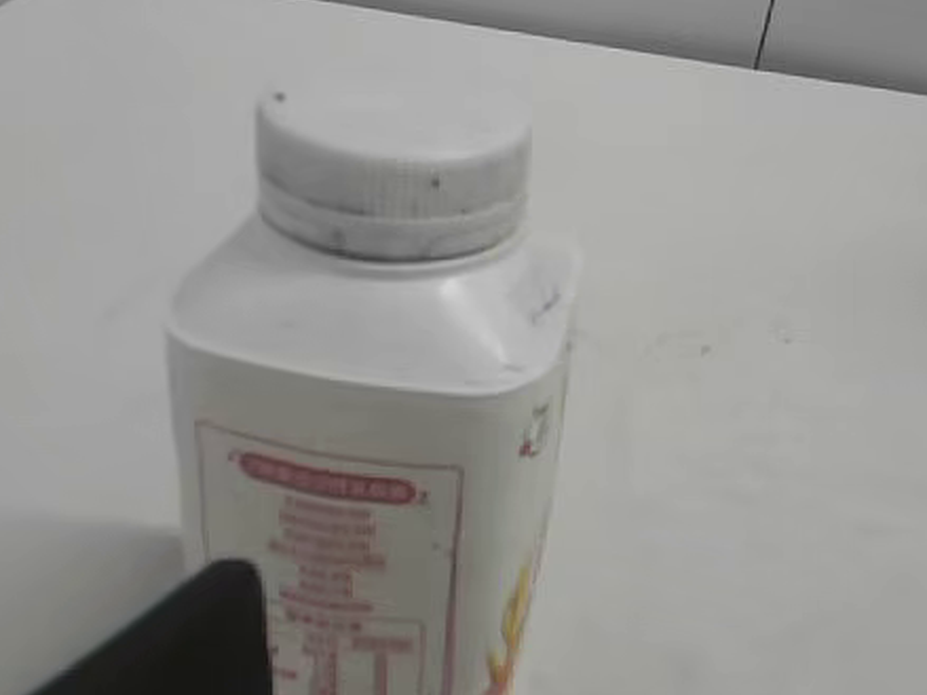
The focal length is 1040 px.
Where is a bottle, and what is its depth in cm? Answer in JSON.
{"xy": [368, 345], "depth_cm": 14.4}
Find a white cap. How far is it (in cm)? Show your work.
Position in the image: (385, 172)
Edges: (260, 174), (526, 174)
Size in pixels = 526 - 260 = 266 px
Real size ~ 3.8 cm
Depth = focal length * real size / size in pixels = 1040 * 3.8 / 266 = 14.9 cm
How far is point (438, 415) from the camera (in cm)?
14.5
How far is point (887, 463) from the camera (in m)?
0.308
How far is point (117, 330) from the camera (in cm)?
30.8
